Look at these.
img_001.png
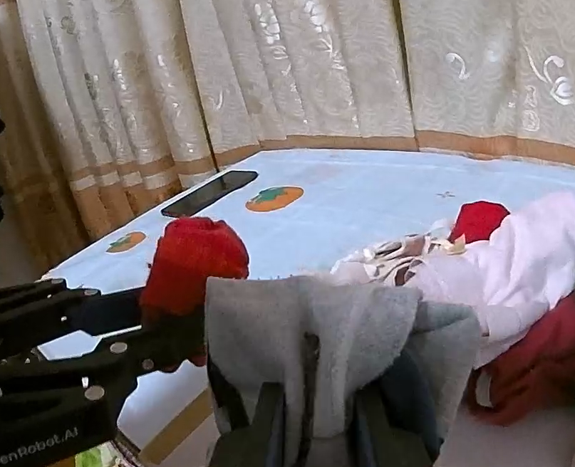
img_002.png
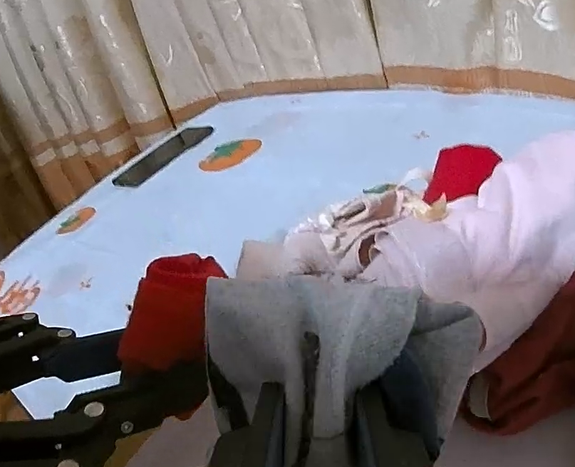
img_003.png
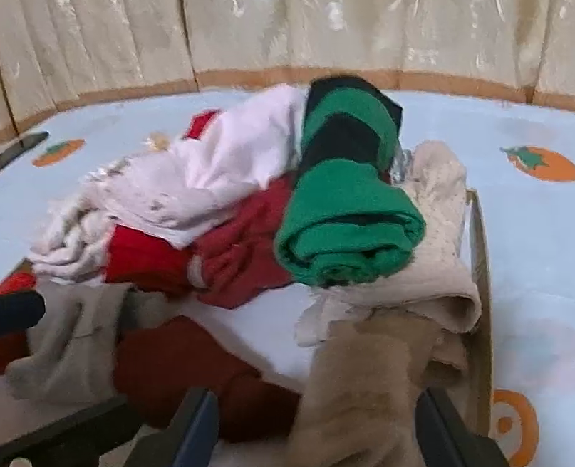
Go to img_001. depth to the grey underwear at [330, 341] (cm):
10.8
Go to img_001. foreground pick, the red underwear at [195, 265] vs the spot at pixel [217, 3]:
red underwear at [195, 265]
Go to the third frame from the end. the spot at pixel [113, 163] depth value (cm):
116.7
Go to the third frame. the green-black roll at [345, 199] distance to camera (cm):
18.9
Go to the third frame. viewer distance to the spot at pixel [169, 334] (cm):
19.6
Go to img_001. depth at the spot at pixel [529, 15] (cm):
44.6
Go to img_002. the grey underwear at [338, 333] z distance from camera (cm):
10.8
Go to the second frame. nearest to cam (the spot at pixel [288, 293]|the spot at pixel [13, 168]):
spot at pixel [288, 293]
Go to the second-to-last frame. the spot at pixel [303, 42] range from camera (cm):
62.2
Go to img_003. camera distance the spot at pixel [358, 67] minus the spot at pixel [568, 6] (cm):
17.3
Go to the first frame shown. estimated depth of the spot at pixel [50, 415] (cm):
11.5
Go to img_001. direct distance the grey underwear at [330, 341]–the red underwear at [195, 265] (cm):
8.9
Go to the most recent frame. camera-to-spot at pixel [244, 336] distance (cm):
24.3
